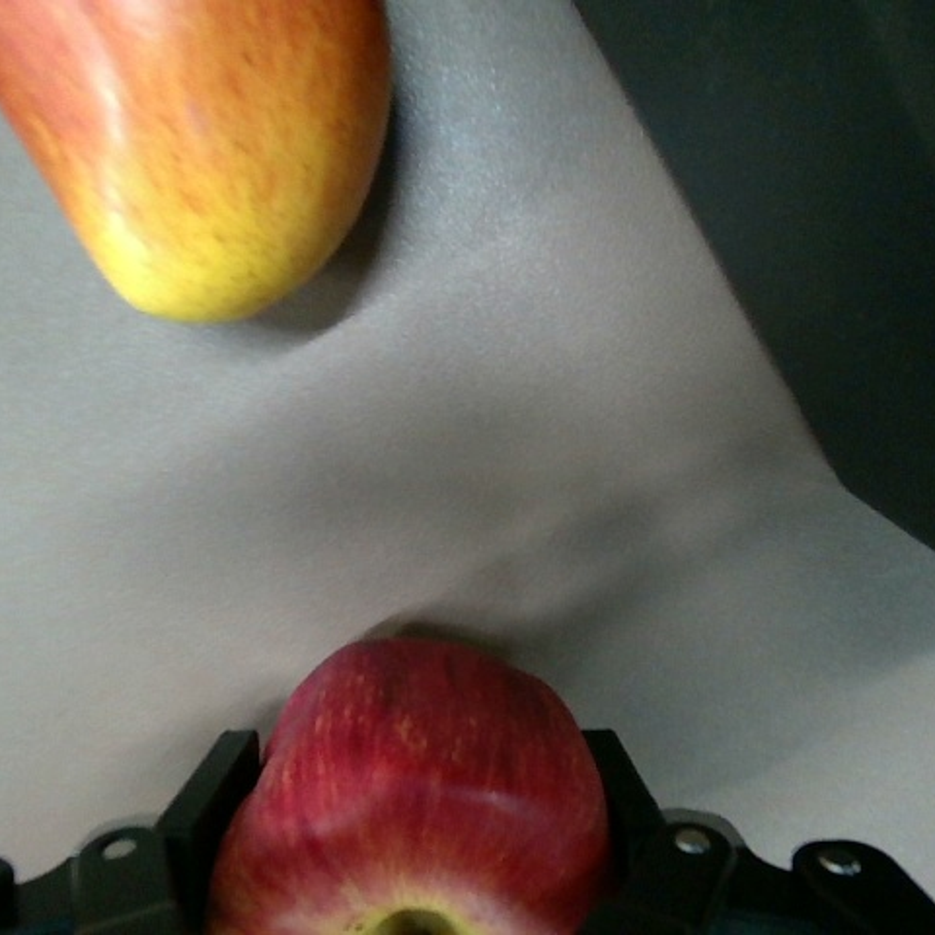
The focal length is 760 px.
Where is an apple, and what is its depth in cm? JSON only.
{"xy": [427, 799], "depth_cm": 11.0}
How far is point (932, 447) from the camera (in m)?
0.11
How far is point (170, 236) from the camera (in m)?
0.11
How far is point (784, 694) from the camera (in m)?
0.17
